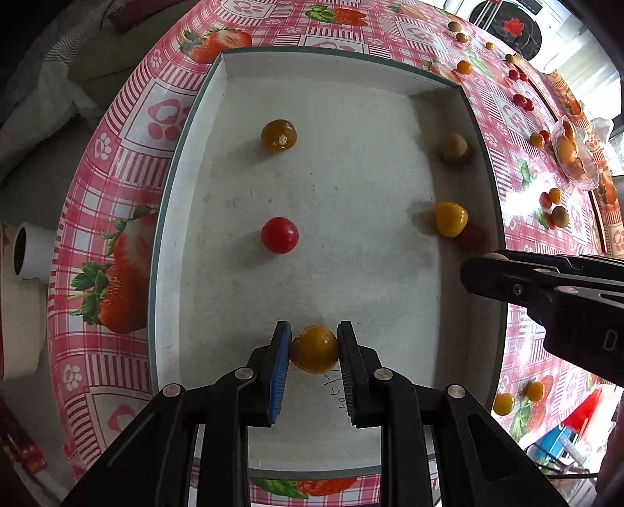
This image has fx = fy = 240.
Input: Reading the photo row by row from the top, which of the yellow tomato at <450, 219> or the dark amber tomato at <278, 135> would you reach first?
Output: the dark amber tomato
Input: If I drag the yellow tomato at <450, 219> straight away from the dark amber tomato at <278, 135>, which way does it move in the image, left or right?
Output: right
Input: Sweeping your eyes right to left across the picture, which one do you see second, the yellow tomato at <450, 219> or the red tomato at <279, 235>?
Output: the red tomato
